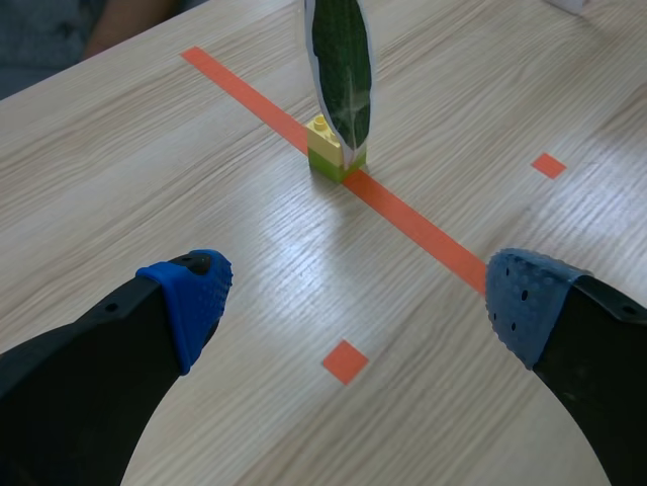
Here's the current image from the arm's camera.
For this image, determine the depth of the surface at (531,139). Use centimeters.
31.6 cm.
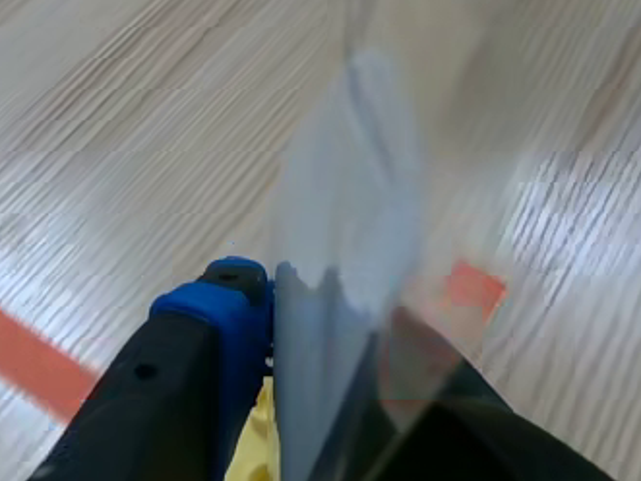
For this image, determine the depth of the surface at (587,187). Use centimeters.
32.7 cm.
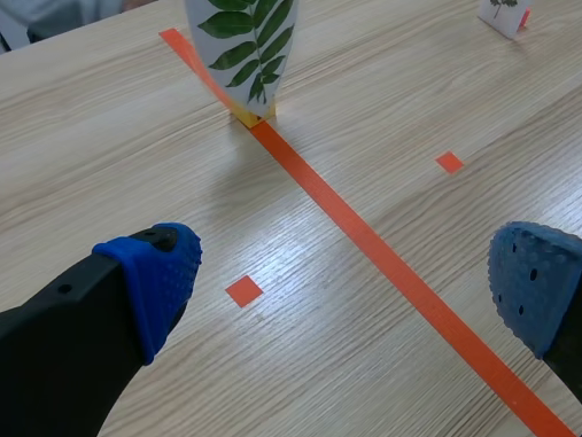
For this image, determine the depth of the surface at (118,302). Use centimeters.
9.2 cm.
